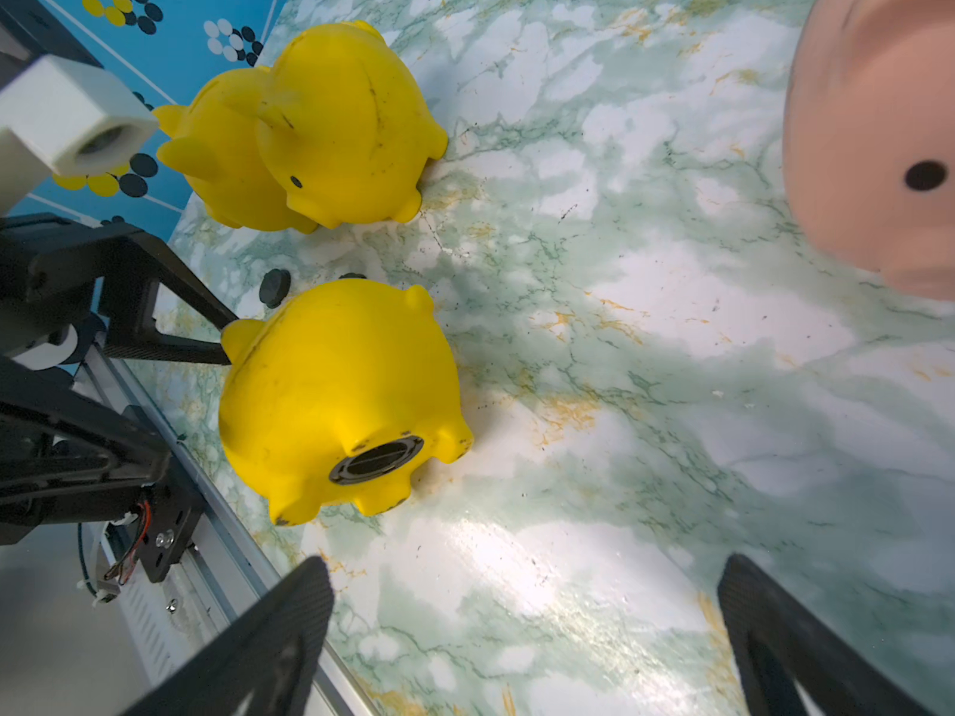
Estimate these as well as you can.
Is the loose black disc at column 276, row 285 at a distance of less than 20 centimetres from the tips of the gripper fingers?

No

Do we move right or left to line up with the pink piggy bank at column 924, row 143?

right

Tell me how much farther the gripper must advance to line up with the pink piggy bank at column 924, row 143. Measure in cm.

4.6

In the robot's wrist image, does the tool tip move up or down to aim at the pink piggy bank at column 924, row 143?

up

